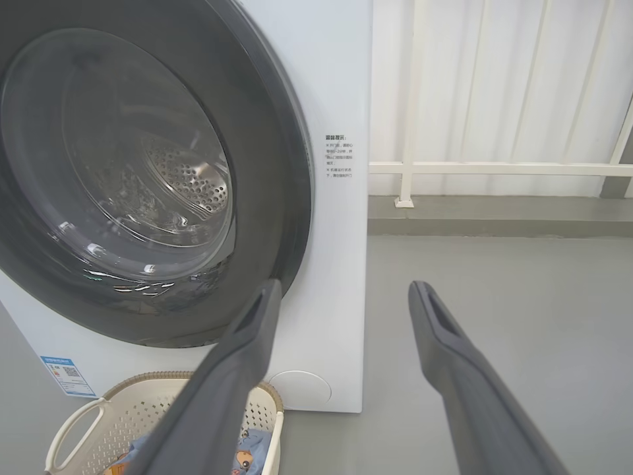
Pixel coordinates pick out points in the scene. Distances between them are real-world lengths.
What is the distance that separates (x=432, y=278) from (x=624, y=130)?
35.24 inches

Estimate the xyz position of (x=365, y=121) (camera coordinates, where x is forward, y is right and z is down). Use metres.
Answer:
(0.344, 0.050, -0.119)

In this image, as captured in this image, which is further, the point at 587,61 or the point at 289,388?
the point at 587,61

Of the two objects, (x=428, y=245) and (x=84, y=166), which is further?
(x=428, y=245)

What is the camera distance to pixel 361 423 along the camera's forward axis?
564 mm

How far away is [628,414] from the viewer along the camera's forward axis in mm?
528

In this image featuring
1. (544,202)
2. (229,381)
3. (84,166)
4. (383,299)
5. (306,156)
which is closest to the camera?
(229,381)

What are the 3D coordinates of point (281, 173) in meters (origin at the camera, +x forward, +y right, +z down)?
(0.331, -0.035, -0.063)

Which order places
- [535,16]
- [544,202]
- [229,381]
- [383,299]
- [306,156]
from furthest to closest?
[544,202], [535,16], [383,299], [306,156], [229,381]

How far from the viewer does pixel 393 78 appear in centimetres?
120.0

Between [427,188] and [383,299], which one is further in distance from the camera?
[427,188]

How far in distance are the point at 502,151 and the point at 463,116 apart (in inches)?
8.10

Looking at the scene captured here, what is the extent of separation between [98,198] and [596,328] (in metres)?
1.054

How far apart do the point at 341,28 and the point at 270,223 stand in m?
0.200

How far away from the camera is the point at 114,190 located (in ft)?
1.519

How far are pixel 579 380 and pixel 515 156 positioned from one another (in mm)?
868

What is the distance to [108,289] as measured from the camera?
461mm

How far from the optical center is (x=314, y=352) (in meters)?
0.496

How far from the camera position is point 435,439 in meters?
0.527

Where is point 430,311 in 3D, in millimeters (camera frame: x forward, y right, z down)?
(87, 31, 20)

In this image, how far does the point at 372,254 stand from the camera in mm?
1110

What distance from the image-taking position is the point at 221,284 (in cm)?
42.5

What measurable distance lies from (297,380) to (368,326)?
0.304 metres
